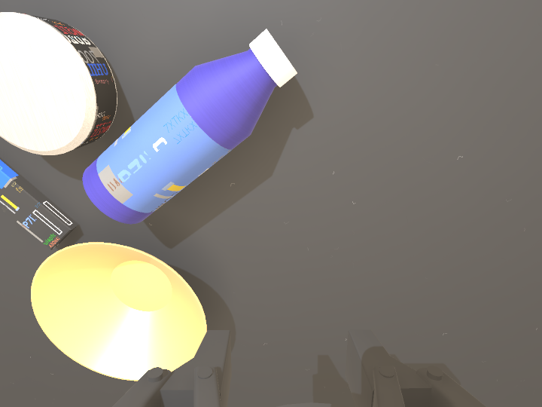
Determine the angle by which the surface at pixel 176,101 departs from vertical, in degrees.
51°
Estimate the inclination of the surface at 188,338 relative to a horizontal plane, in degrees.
46°
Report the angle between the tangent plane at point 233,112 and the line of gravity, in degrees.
58°
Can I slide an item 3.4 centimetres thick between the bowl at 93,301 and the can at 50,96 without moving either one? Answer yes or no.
yes
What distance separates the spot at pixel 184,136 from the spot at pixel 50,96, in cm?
9.3 centimetres
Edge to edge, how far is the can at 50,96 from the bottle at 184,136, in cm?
1.3 centimetres
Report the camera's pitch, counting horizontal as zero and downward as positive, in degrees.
66°
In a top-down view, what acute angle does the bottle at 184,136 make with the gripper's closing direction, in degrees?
39°
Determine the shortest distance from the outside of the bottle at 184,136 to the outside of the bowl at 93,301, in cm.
1.7 centimetres
